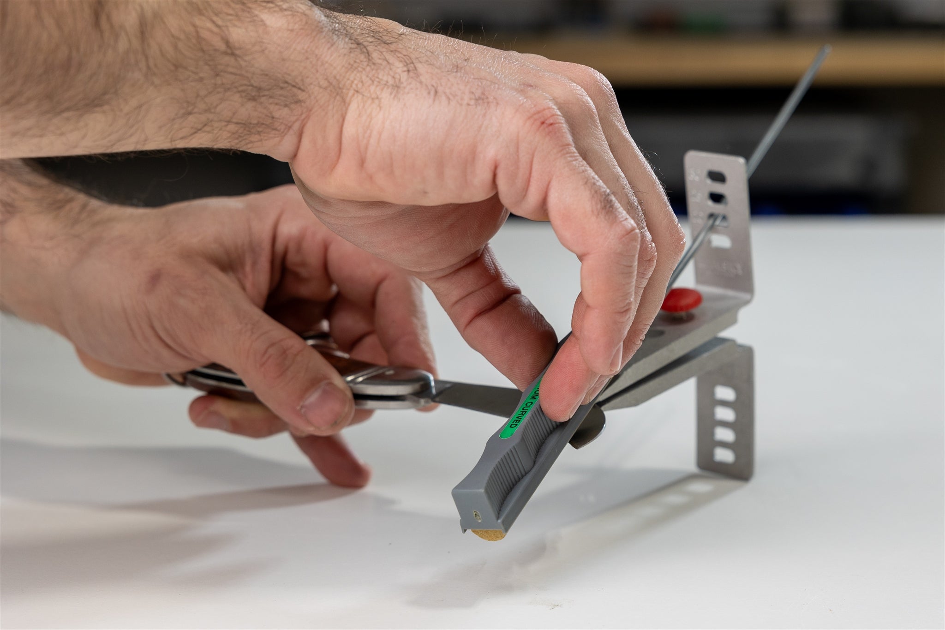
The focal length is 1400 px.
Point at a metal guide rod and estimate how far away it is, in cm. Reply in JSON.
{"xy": [755, 155], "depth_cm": 53.0}
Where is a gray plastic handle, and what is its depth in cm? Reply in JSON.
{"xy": [513, 465], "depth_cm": 43.3}
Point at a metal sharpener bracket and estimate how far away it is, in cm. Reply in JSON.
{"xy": [712, 318], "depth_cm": 50.6}
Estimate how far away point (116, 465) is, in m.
0.546
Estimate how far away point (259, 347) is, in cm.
51.5
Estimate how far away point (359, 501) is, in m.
0.513
